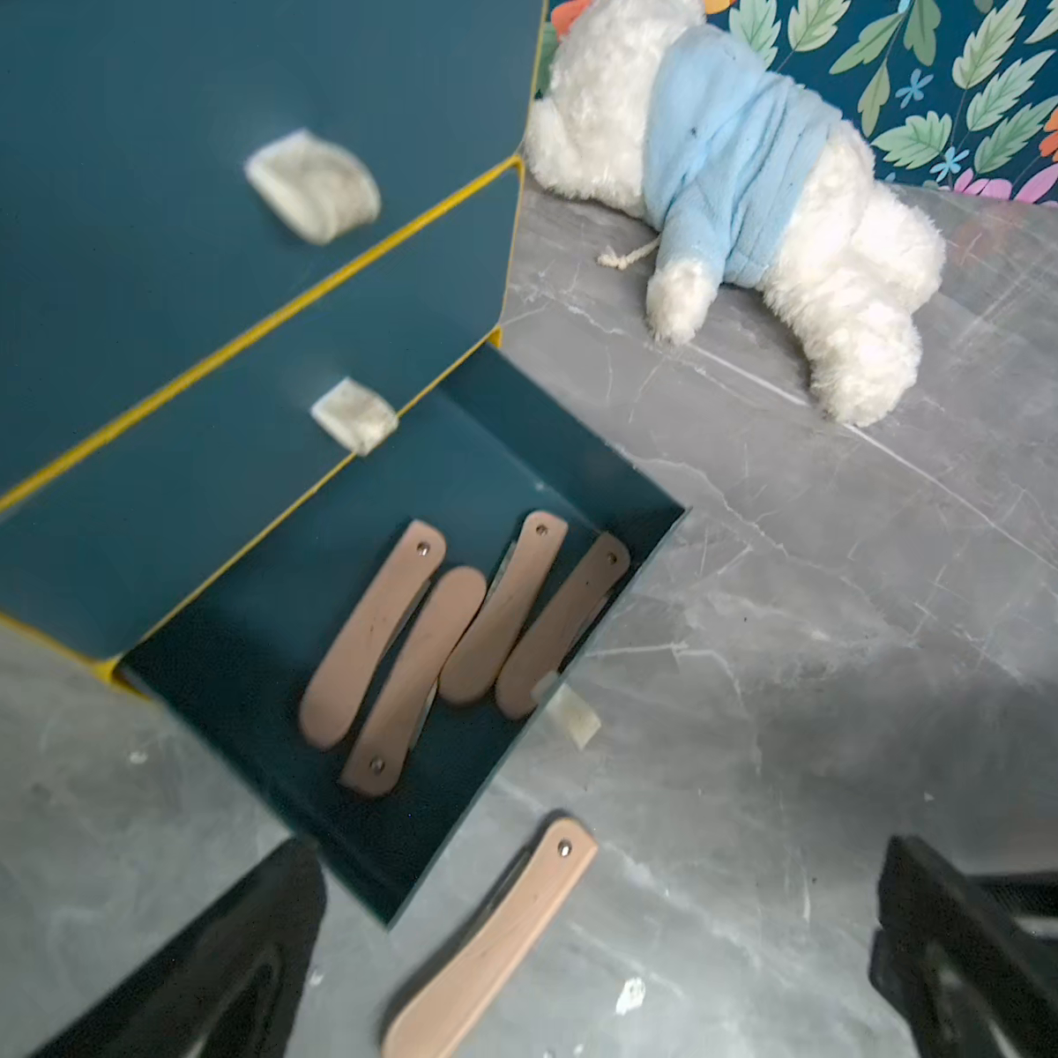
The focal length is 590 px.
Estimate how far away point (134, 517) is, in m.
0.148
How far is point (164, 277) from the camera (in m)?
0.117
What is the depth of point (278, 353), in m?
0.156
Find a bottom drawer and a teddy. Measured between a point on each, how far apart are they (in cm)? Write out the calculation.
Bottom drawer: pixel (486, 457), depth ≈ 32.3 cm
Teddy: pixel (668, 130), depth ≈ 35.8 cm
Offset in the image plane ≈ 21.6 cm
Depth offset = 35.8 − 32.3 = 3.5 cm
Distance = √(offset in the image plane² + depth offset²) = √(21.6² + 3.5²) = 21.9 cm
